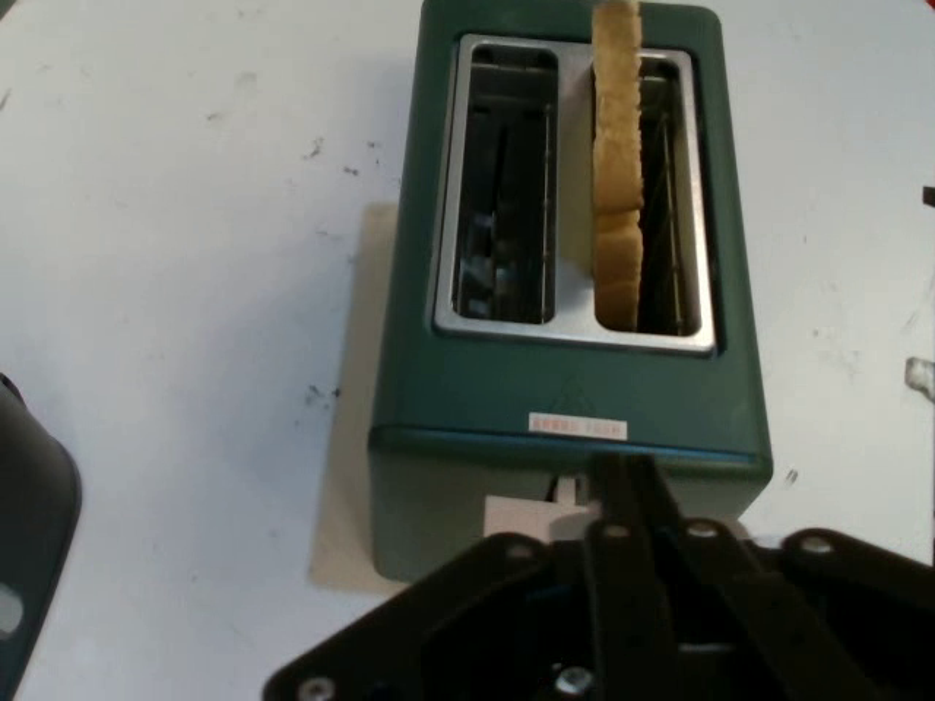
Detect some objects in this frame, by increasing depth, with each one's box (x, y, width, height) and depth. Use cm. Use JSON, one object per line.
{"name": "green toaster", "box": [368, 0, 405, 580], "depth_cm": 28.1}
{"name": "bread slice", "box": [593, 212, 50, 120], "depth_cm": 28.5}
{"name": "bread slice", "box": [592, 1, 51, 212], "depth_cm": 28.6}
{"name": "black plastic object", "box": [0, 374, 80, 326], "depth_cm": 38.1}

